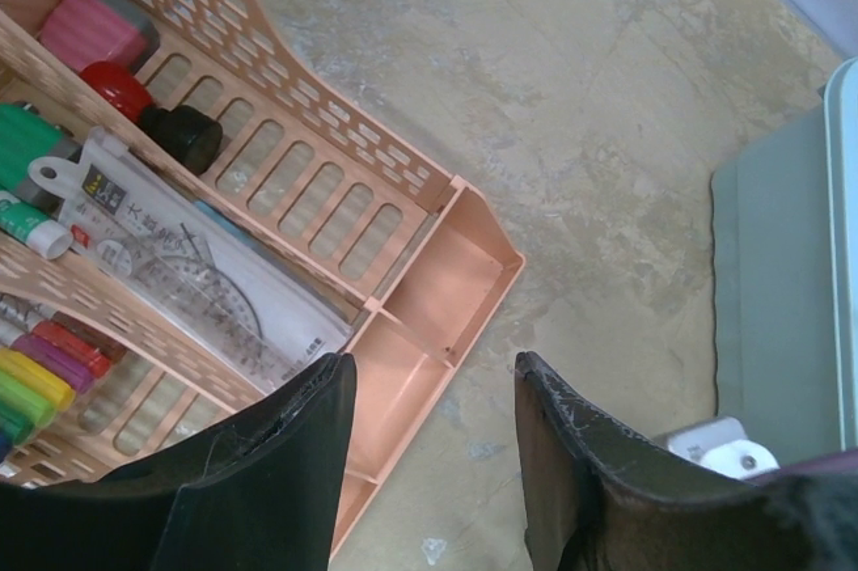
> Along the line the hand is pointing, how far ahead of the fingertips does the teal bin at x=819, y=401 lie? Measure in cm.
7.2
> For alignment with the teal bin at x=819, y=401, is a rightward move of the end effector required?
yes
